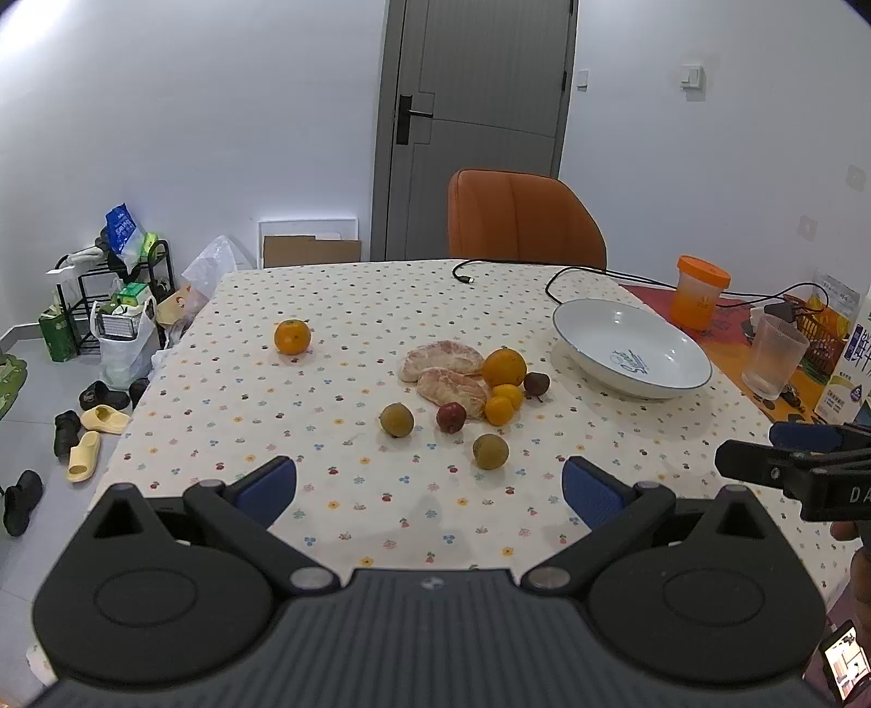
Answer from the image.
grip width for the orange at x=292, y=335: 39 millimetres
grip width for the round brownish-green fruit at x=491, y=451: 26 millimetres
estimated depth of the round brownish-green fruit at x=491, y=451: 295 millimetres
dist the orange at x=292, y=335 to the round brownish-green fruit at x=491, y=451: 233 millimetres
